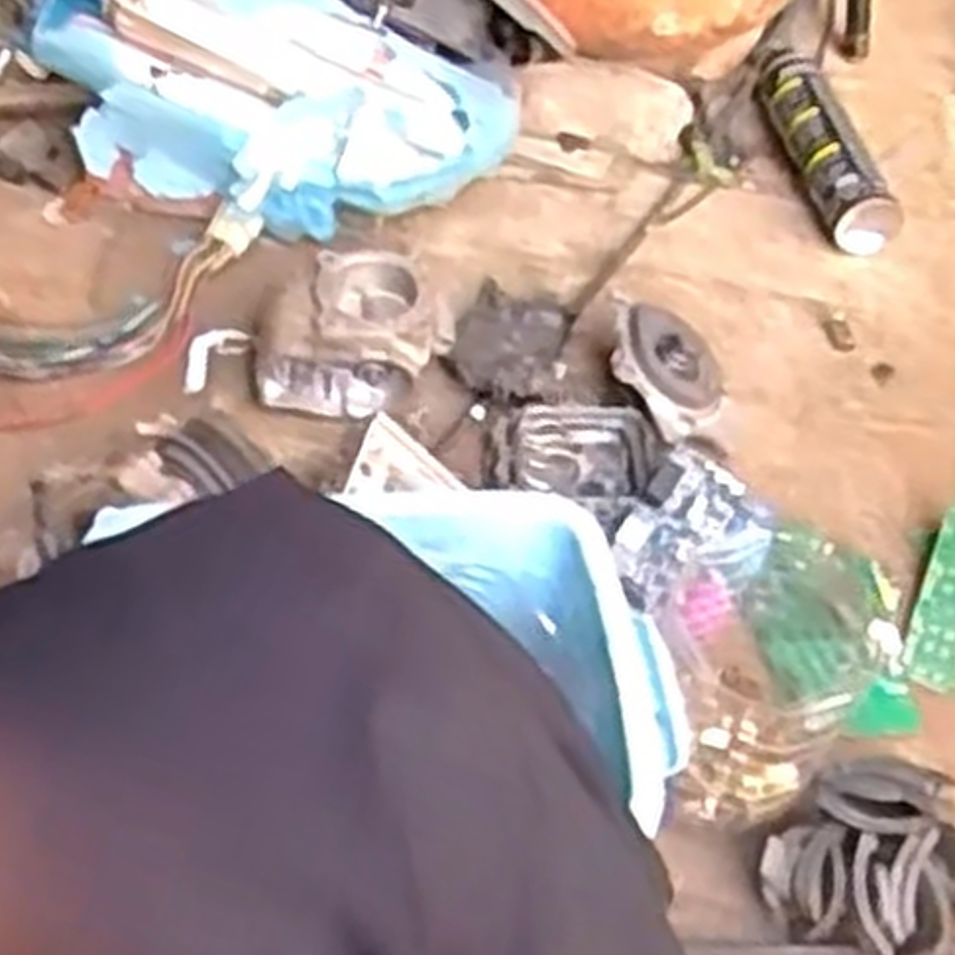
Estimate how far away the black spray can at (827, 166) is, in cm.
120.8
